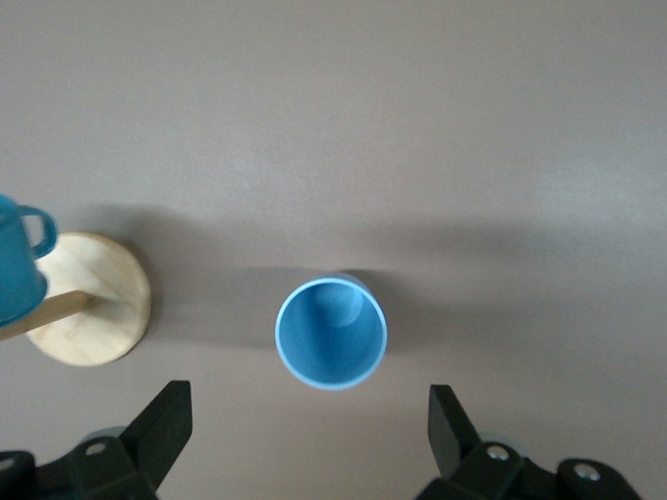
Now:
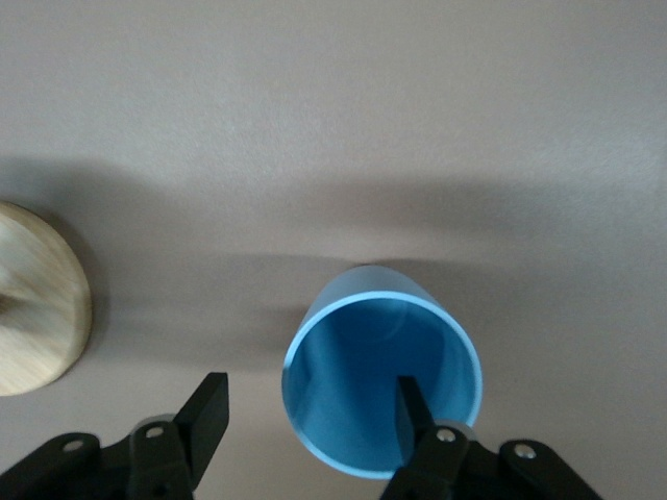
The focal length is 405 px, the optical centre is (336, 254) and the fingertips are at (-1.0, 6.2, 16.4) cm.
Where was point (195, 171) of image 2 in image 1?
[223, 213]
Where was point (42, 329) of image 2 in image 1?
[118, 318]
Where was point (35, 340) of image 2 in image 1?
[114, 325]
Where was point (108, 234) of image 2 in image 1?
[165, 255]
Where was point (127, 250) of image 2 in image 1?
[176, 265]
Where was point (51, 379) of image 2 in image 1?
[121, 354]
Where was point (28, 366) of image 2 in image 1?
[107, 344]
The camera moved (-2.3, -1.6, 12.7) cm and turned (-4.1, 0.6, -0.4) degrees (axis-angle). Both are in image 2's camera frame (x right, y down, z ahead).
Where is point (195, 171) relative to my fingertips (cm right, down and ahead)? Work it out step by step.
Match in image 1: (223, 213)
Lens distortion: small
Corrected for the turn = (223, 213) rotated by (4.1, -0.6, 0.4) degrees = (218, 182)
Parallax in x = 218 − 195 = 23 px
Pixels from centre = 218 − 336 = -118 px
Depth = (focal length × move right − pixels from centre × move ahead) / parallax = (405 × (-2.3) − (-118) × 12.7) / 23 = (-931.5 − (-1498.6)) / 23 = 567.1 / 23 = 24.7 cm
Right of the camera = (x − centre x) × depth / focal length = (195 − 336) × 24.7 / 405 = -8.6 cm
Down from the camera = (y − centre y) × depth / focal length = (171 − 254) × 24.7 / 405 = -5.1 cm
Offset = (right, down, depth) − fingertips = (-8.6, -5.1, 24.7) − (-1.0, 6.2, 16.4) = (-7.6, -11.3, 8.3) cm
Between the fingers? no
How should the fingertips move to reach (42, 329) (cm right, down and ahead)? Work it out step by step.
Match in image 1: (118, 318)
Lens distortion: small
Corrected for the turn = (118, 318) rotated by (4.1, -0.6, 0.4) degrees = (114, 287)
Parallax in x = 114 − 42 = 72 px
Pixels from centre = 114 − 336 = -222 px
Depth = (focal length × move right − pixels from centre × move ahead) / parallax = (405 × (-2.3) − (-222) × 12.7) / 72 = (-931.5 − (-2819.4)) / 72 = 1887.9 / 72 = 26.2 cm
Right of the camera ≈ -19.3 cm
Down from the camera ≈ 4.9 cm
Offset = (right, down, depth) − fingertips = (-19.3, 4.9, 26.2) − (-1.0, 6.2, 16.4) = (-18.3, -1.3, 9.8) cm
Between the fingers? no
